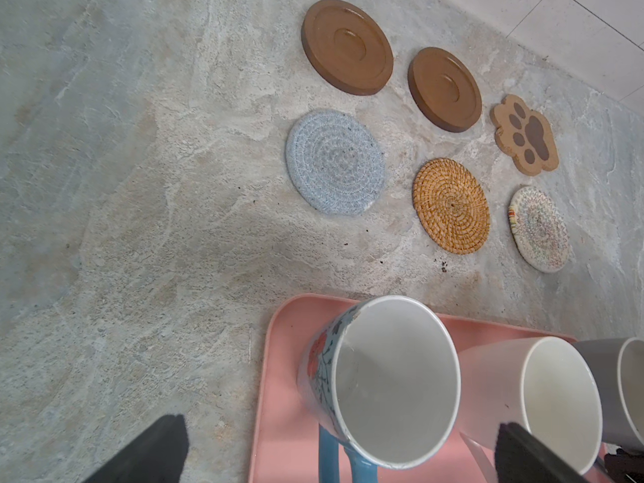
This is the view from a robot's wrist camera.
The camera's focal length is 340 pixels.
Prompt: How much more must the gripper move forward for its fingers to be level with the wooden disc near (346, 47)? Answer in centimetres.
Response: Around 36.8 centimetres

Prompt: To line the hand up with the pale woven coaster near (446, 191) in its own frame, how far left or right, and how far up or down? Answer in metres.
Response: Right 0.124 metres, then down 0.041 metres

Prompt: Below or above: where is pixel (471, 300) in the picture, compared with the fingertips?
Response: Above

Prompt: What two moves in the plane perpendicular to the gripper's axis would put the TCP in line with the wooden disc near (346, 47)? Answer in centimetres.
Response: Right 0.9 centimetres, then up 9.7 centimetres

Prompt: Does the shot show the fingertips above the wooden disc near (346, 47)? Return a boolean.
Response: False

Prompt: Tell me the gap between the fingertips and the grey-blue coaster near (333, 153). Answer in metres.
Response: Around 0.271 metres

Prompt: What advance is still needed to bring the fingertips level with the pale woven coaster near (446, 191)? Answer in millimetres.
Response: Around 305 millimetres

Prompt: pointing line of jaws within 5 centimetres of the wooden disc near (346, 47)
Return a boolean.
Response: False

